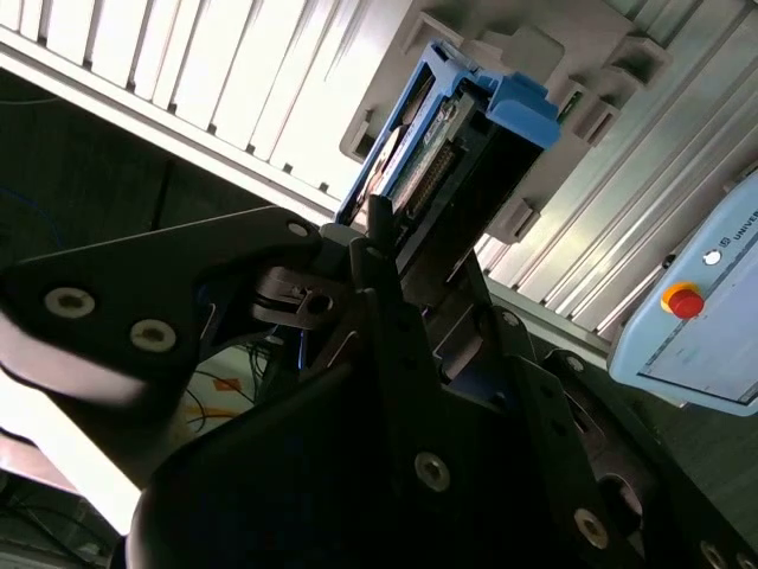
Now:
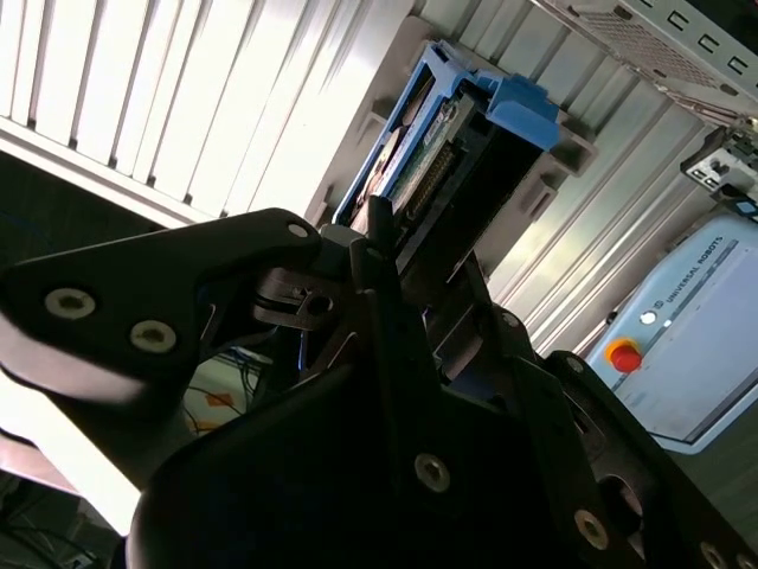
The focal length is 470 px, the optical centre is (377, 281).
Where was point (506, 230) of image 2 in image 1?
[558, 162]
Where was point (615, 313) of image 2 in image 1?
[673, 256]
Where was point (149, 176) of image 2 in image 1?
[170, 102]
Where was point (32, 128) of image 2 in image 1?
[43, 45]
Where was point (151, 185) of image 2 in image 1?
[172, 112]
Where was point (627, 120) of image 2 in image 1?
[698, 32]
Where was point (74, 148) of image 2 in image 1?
[88, 69]
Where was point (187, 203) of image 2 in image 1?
[211, 132]
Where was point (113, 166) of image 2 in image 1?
[131, 90]
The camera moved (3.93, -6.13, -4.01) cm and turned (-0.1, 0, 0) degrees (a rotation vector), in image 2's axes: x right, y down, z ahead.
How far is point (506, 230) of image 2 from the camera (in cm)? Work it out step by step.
Same point in image 1: (558, 162)
Lens distortion: small
With the camera's turn undone = (558, 162) rotated by (0.1, 0, 0) degrees = (558, 161)
Disparity in y = 161 − 230 = -69 px
Pixels from centre = 161 − 281 = -120 px
Depth = (focal length × move down − pixels from centre × move ahead) ÷ disparity = (470 × (-6.13) − (-120) × (-4.01)) ÷ (-69) = (-2881.1 − 481.2) ÷ (-69) = -3362.3 ÷ (-69) = 48.7 cm
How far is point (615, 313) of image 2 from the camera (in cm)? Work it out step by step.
Same point in image 1: (673, 256)
Lens distortion: small
With the camera's turn undone = (673, 256) rotated by (0.1, 0, 0) degrees = (673, 255)
Disparity in x = 673 − 615 = 58 px
Pixels from centre = 673 − 377 = 296 px
Depth = (focal length × move right − pixels from centre × move ahead) ÷ disparity = (470 × 3.93 − 296 × (-4.01)) ÷ 58 = (1847.1 − (-1186.96)) ÷ 58 = 3034.06 ÷ 58 = 52.3 cm
